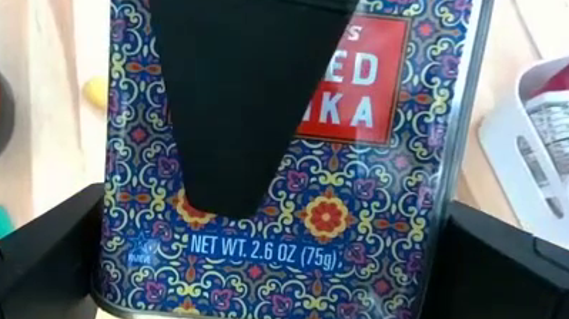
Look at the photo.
farther from lens, pixel column 140, row 311 or pixel column 27, row 177:
pixel column 27, row 177
pixel column 345, row 184 range from camera:
3 in
pixel column 236, row 217 range from camera:
3 in
pixel column 180, row 272 camera distance:
3 in
